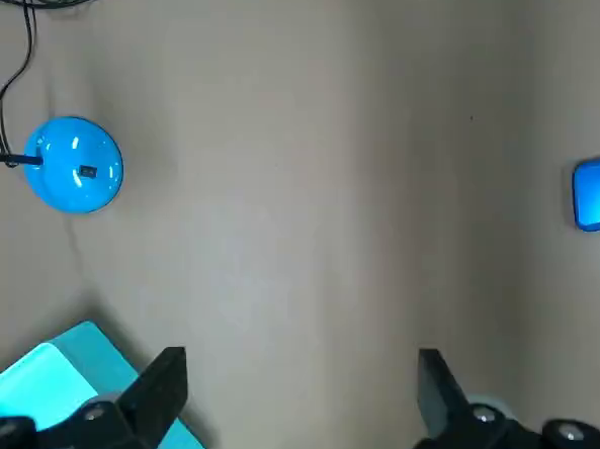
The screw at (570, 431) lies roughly 93 mm from the fingertips.
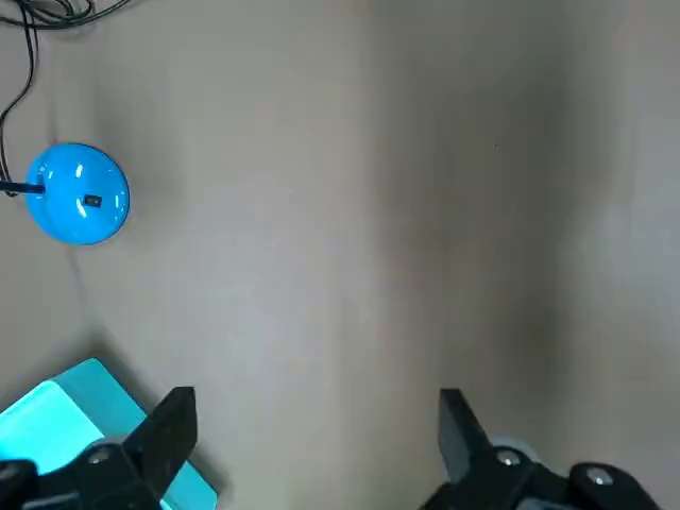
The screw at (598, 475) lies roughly 93 mm from the fingertips.
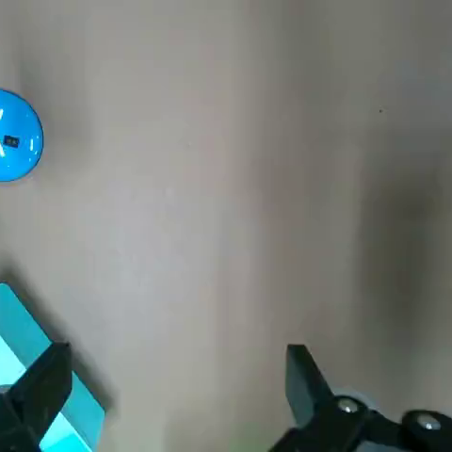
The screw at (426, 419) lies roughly 92 mm from the fingertips.
